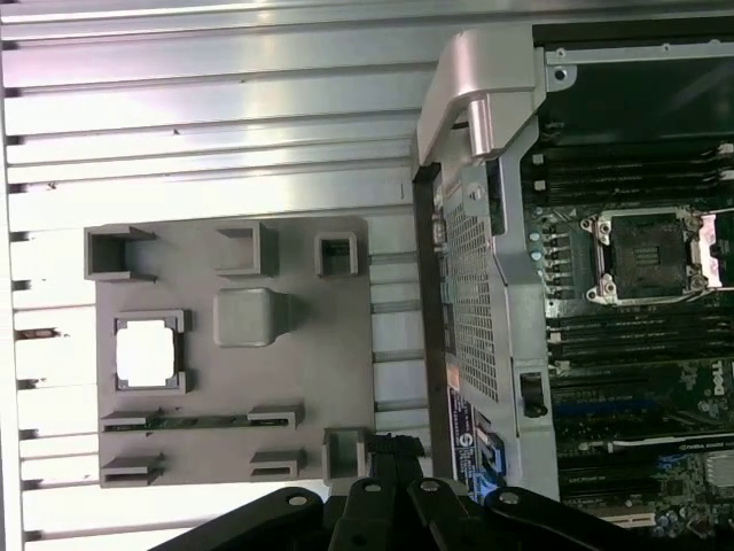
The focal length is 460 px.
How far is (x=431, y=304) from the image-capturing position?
0.35 metres

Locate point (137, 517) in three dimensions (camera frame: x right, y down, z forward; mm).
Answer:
(-183, 188, 360)

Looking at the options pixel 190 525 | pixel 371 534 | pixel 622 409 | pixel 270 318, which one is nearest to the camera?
pixel 371 534

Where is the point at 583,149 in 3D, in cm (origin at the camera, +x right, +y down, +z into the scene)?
(17.3, -10.5, 35.8)

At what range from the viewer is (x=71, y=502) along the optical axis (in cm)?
36.1

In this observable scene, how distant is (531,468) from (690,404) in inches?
9.45

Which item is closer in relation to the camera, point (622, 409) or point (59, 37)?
point (622, 409)

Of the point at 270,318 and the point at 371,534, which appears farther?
the point at 270,318

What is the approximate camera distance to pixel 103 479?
33.0 cm

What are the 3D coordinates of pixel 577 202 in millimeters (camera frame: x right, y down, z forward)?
(167, -63, 356)

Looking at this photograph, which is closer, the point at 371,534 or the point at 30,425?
the point at 371,534

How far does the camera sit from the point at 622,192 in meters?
0.36

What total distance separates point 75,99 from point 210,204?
0.473 ft

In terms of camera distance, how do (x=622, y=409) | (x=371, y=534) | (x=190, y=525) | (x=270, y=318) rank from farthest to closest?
(x=190, y=525), (x=622, y=409), (x=270, y=318), (x=371, y=534)

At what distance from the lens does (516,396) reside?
0.661 feet

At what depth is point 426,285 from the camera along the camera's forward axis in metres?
0.35

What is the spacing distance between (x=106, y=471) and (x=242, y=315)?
20.9 centimetres

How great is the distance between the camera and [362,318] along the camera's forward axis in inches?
14.37

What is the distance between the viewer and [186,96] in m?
0.37

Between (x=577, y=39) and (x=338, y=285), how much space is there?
0.23m

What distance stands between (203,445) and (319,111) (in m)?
0.28

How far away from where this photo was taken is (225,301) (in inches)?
8.79
